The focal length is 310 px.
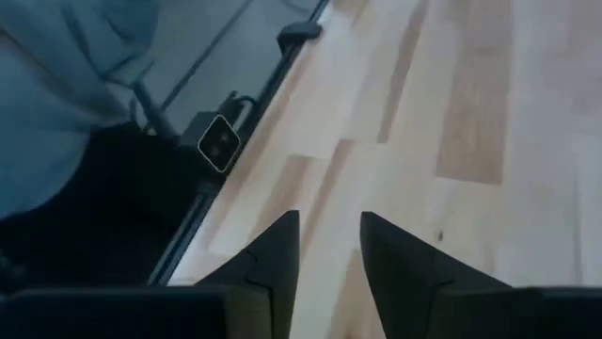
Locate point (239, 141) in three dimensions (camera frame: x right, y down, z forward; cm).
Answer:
(-6.4, -3.0, 31.1)

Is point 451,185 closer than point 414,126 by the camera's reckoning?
Yes

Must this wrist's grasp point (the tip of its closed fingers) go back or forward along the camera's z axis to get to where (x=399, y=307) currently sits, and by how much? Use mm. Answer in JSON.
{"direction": "back", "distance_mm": 35}

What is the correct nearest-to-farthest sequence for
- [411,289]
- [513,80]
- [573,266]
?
[411,289]
[573,266]
[513,80]

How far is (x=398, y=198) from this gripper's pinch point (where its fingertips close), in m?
0.144

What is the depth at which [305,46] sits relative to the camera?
0.399 meters

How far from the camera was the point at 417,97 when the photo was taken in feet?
0.958

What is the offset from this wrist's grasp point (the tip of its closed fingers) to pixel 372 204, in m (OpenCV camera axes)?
(0.045, 0.008, 0.132)

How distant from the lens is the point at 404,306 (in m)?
0.071

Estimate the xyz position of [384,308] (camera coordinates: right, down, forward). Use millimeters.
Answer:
(23, 38, 84)

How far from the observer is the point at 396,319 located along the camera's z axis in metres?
0.076

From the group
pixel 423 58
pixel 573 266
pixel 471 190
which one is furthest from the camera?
pixel 423 58

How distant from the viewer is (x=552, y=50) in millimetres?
276

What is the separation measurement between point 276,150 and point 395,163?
117 mm

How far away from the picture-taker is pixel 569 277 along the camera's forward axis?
0.580ft

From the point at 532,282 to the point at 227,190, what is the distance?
0.245m

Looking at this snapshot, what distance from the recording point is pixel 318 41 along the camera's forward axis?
1.304ft

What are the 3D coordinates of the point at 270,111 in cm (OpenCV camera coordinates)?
(-3.6, -6.8, 34.5)

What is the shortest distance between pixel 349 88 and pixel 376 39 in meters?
0.088

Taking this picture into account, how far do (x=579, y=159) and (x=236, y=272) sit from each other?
261 mm

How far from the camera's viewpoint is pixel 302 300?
214mm

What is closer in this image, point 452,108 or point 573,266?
point 573,266

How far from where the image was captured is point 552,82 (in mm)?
257

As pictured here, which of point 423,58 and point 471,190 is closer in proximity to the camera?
point 471,190

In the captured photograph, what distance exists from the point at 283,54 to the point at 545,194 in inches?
12.87

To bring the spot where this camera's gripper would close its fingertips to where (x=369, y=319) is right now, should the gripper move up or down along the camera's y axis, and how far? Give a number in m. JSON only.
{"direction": "down", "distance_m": 0.077}

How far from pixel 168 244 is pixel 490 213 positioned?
0.269 metres
